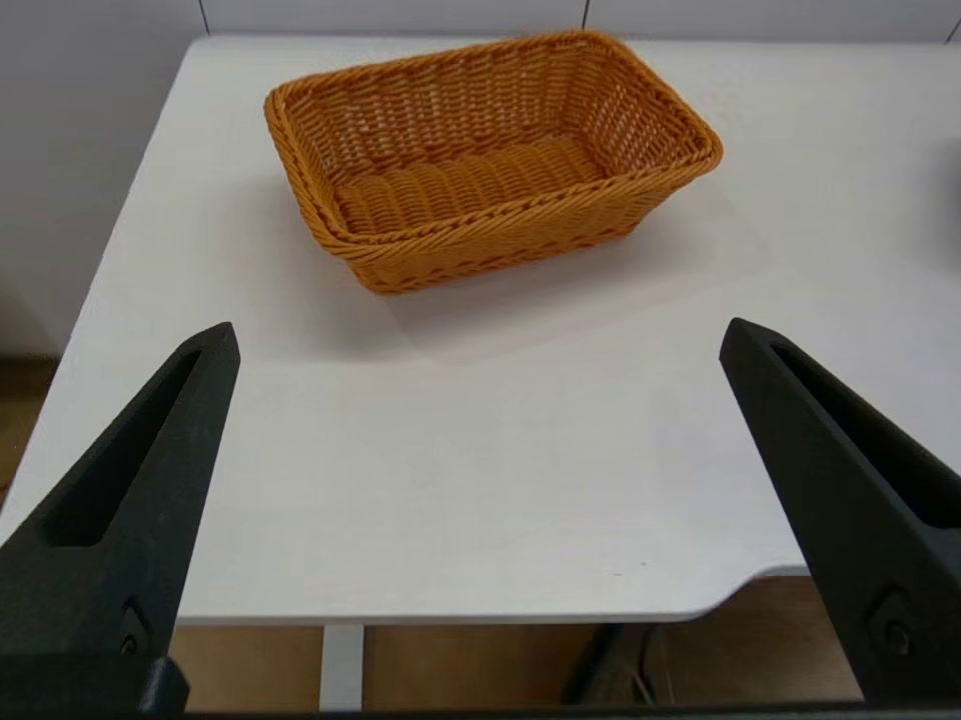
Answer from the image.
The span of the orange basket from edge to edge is 17.9 cm.
